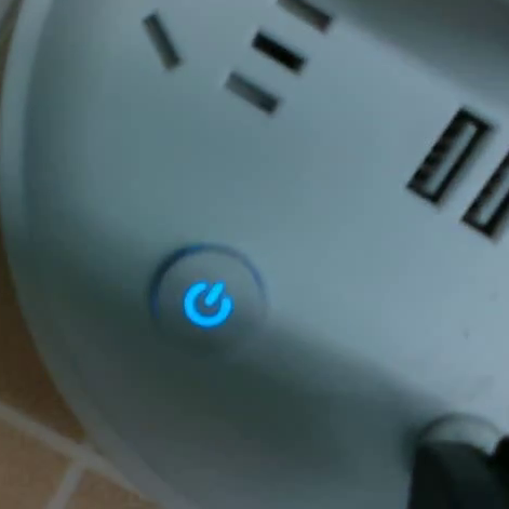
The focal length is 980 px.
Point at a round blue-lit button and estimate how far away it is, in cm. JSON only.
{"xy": [208, 288], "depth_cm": 13.9}
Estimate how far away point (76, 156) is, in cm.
13.9
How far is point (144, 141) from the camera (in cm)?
13.7
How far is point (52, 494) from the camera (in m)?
0.179
